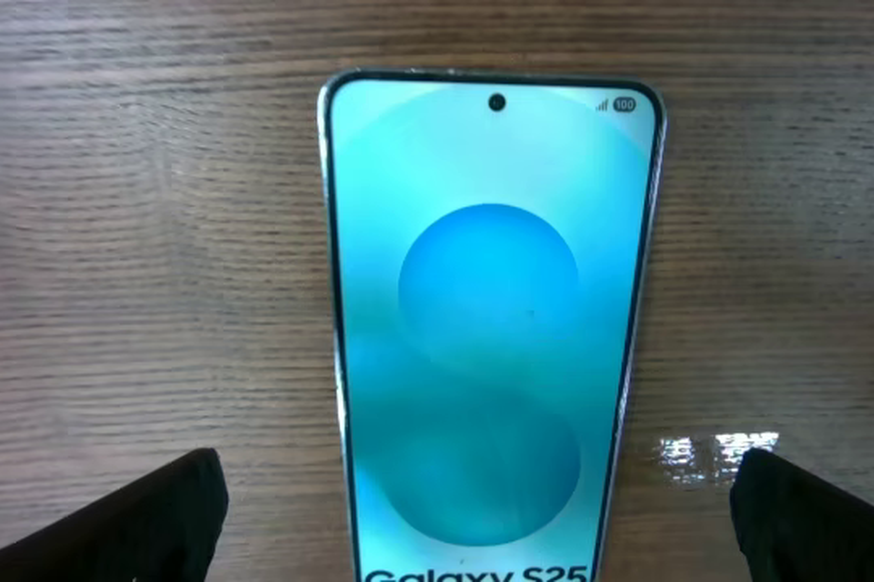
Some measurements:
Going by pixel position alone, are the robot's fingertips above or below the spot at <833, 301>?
below
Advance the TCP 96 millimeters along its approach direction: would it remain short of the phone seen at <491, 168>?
no
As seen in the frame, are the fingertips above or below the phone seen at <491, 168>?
below
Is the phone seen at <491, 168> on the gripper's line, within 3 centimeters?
no
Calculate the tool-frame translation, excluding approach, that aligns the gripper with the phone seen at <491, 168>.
3 millimeters to the right; 45 millimeters up
